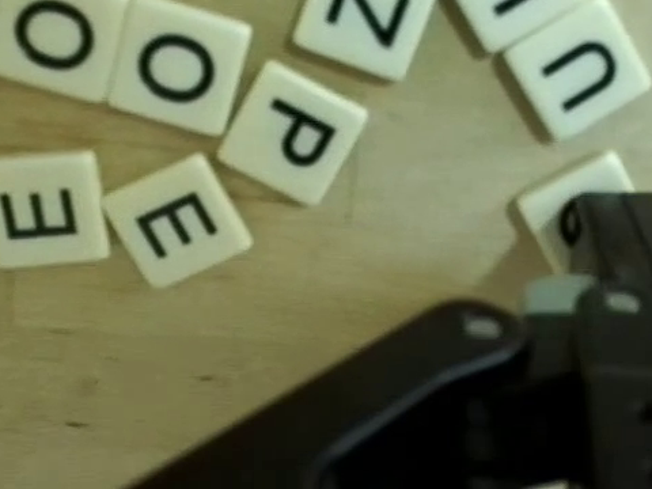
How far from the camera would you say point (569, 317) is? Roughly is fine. Approximately 13 centimetres.
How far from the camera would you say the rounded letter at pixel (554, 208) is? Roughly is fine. Approximately 17 centimetres.
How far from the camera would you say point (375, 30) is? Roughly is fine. Approximately 15 centimetres.
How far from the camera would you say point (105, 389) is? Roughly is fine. Approximately 18 centimetres.
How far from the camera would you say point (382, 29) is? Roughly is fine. Approximately 15 centimetres.
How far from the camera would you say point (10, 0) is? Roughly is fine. Approximately 15 centimetres.
